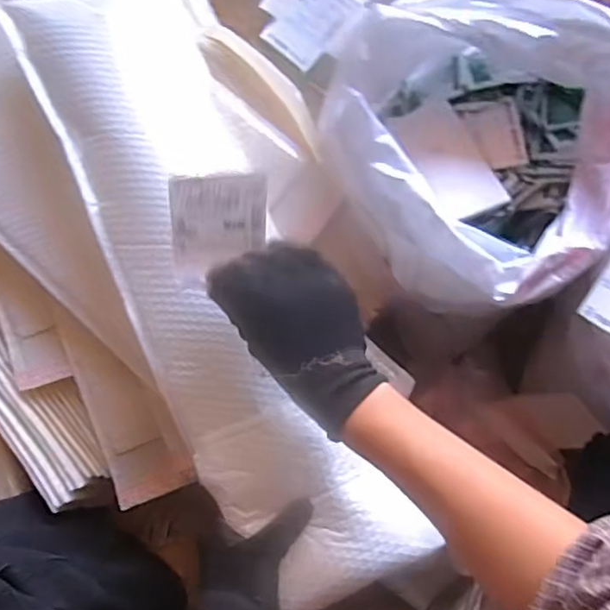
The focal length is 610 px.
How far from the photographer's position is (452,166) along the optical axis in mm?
611

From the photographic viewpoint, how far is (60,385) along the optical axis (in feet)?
2.078

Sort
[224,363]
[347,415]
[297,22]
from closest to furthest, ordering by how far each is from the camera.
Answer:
[347,415], [224,363], [297,22]

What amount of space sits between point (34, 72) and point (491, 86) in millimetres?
439

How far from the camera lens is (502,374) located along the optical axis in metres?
0.764

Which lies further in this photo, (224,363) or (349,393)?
(224,363)

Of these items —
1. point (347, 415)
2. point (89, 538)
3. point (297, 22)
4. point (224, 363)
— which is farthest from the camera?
point (297, 22)

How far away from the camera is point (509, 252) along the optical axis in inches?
22.23

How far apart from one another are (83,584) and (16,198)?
38.7cm

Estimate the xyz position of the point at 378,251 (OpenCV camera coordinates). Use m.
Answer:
(0.074, -0.051, 0.623)

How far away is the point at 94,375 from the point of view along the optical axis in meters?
0.624

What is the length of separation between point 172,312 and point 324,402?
186 millimetres

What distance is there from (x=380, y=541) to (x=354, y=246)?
286mm

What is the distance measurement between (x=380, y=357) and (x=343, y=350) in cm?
17.7

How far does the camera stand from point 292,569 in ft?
1.555

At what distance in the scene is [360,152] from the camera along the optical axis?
566 millimetres

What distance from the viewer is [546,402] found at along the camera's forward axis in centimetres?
70.3

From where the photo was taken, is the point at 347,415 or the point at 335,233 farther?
the point at 335,233

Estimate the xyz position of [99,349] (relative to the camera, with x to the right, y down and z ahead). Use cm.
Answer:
(-20.8, 4.7, 62.4)

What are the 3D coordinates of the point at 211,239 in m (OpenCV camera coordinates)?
(-0.075, -0.050, 0.502)

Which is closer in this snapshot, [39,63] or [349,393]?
[349,393]

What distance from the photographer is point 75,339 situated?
63.1 cm

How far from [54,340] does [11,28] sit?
300 millimetres
